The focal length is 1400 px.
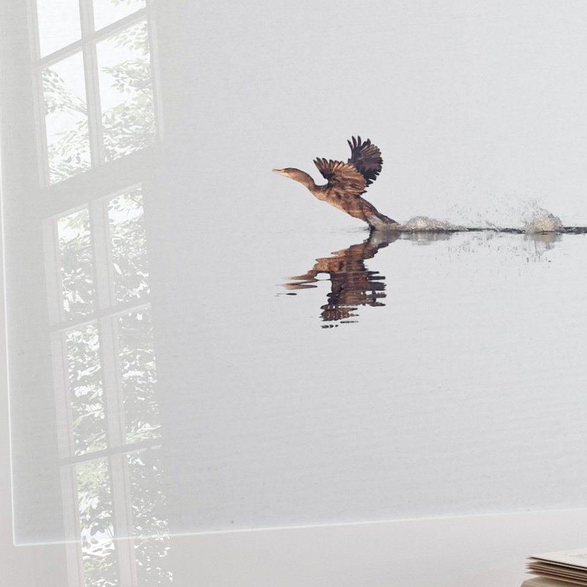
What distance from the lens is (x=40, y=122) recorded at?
122cm

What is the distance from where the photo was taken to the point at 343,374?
129cm

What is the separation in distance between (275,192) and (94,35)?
0.21 metres

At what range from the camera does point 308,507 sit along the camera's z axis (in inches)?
50.1

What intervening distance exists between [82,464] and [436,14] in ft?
1.74

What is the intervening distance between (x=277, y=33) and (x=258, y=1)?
3cm

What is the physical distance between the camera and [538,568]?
122 centimetres

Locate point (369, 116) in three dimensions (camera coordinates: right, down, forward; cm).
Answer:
(7, -17, 131)

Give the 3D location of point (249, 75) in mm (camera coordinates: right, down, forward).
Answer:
(-40, -198, 1276)

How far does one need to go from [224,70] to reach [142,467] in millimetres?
362

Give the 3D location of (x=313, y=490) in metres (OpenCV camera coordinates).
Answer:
(0.02, 0.18, 1.28)

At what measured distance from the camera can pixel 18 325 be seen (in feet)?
3.97

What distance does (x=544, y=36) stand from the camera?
136cm

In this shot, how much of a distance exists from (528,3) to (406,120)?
175mm

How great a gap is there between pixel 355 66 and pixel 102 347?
0.35 metres

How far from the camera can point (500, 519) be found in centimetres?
132

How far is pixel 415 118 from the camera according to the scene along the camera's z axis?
51.9 inches

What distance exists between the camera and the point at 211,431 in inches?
49.3
